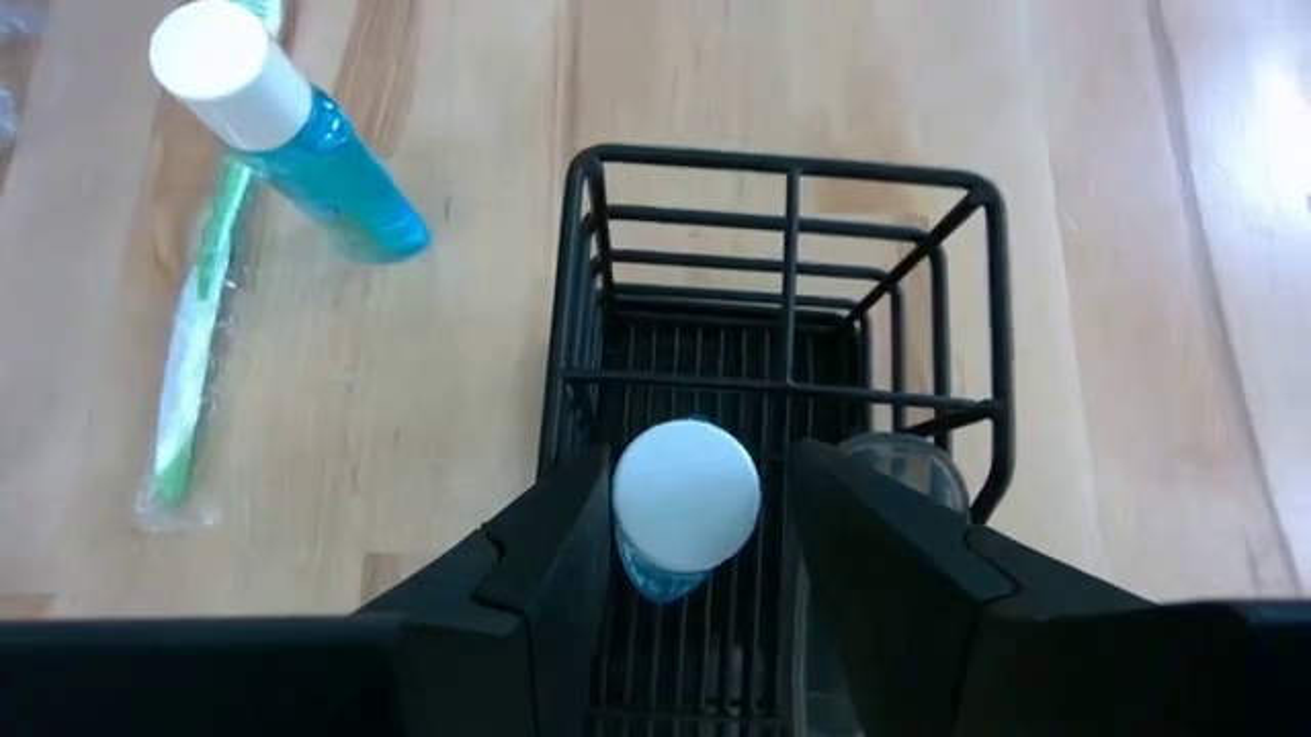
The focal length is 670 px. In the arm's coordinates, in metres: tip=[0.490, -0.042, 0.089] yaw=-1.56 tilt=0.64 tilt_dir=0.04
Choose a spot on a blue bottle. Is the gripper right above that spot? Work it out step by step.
Blue bottle: pixel (687, 504)
Where the gripper would land: (716, 475)
Gap right in the picture ~ -0.005 m
Gap up in the picture ~ -0.006 m
Picture right, in the arm's axes = (cos(yaw), sin(yaw)) = (cos(-1.56), sin(-1.56)) = (0.011, -1.000)
Picture up, in the arm's axes = (-sin(yaw), cos(yaw)) = (1.000, 0.011)
Move = gap right * picture right + gap up * picture up = -0.005 * (0.011, -1.000) + (-0.006) * (1.000, 0.011) = (-0.006, 0.005) m
New position = tip + move = (0.490, -0.042) + (-0.006, 0.005) = (0.484, -0.037) m
Length of the move = sqrt((-0.006)**2 + 0.005**2) = 0.008 m
Lined up (within 0.02 m)? 0.008 < 0.02, so yes
